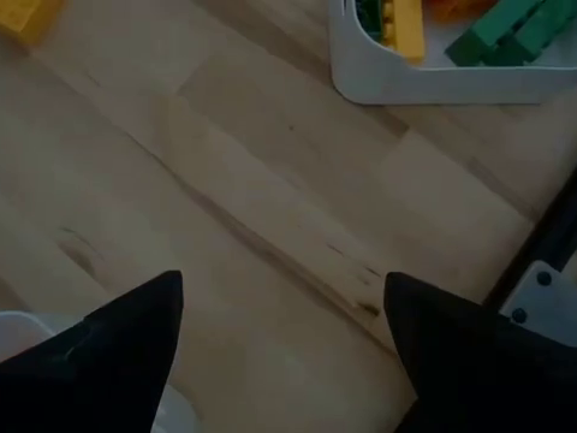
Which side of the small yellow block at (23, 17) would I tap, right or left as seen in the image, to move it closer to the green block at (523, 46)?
left

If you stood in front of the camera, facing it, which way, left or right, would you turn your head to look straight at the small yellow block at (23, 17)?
right

